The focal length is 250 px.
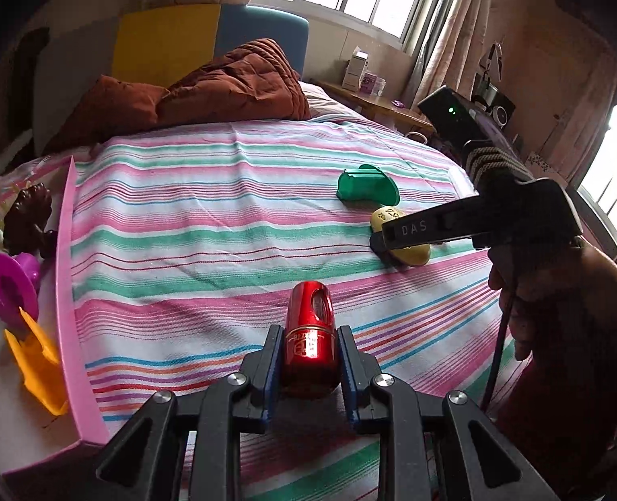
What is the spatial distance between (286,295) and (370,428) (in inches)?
4.27

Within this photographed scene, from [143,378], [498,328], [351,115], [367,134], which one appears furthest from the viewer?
[351,115]

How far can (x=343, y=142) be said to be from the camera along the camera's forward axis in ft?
1.358

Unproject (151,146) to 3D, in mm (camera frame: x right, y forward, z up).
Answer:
(-213, 265, 146)

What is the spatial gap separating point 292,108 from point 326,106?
159mm

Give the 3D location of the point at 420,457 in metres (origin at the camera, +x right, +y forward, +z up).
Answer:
(0.027, 0.039, -0.049)

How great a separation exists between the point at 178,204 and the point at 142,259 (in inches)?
2.71

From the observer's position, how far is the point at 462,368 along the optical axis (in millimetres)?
145

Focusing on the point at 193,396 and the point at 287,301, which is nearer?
the point at 193,396

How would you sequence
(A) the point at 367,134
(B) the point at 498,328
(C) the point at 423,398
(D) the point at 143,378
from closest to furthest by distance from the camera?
(C) the point at 423,398 < (D) the point at 143,378 < (B) the point at 498,328 < (A) the point at 367,134

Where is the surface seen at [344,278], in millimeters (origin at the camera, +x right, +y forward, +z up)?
(28, 185, -21)

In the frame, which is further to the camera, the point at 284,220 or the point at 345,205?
the point at 345,205

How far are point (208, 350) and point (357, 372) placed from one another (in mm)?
81

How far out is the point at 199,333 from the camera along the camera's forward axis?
0.122m

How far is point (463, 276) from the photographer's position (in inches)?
9.08

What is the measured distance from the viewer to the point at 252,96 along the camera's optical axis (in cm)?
36.6

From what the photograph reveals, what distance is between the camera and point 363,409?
0.209 feet

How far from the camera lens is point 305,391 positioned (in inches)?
3.81

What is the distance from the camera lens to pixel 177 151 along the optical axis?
266mm

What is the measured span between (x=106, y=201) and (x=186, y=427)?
0.670 feet

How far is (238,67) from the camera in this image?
0.408 meters

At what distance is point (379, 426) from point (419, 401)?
0.056 ft
